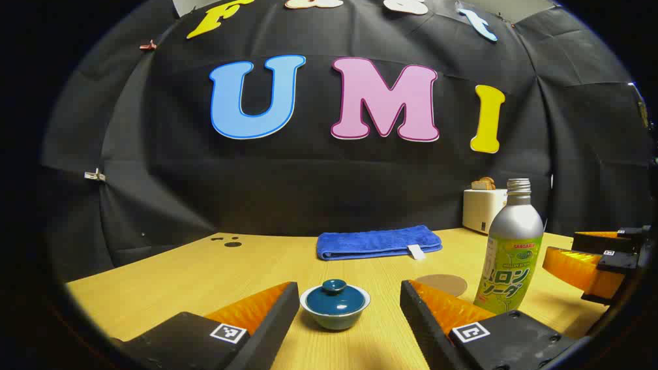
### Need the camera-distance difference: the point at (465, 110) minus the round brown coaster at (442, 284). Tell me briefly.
The point at (465, 110) is farther by 337 millimetres.

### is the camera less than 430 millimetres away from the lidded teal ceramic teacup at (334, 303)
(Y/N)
Y

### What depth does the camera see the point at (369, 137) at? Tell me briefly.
It's about 643 millimetres away.

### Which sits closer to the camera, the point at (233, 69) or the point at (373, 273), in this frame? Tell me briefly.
That would be the point at (373, 273).

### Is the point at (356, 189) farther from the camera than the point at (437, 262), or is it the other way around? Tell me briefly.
The point at (356, 189) lies farther out.

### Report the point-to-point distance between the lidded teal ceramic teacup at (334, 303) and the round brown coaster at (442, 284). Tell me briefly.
~209 millimetres

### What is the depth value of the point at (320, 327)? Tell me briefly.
206 millimetres from the camera.

